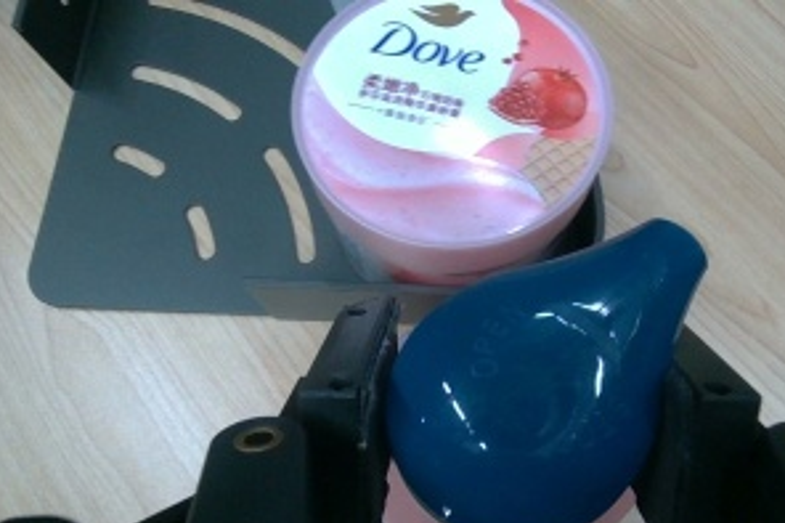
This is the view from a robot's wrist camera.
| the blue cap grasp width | 0.044 m. |
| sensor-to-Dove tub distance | 0.169 m. |
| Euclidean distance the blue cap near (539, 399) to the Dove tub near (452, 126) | 0.112 m. |
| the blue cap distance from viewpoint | 0.081 m. |
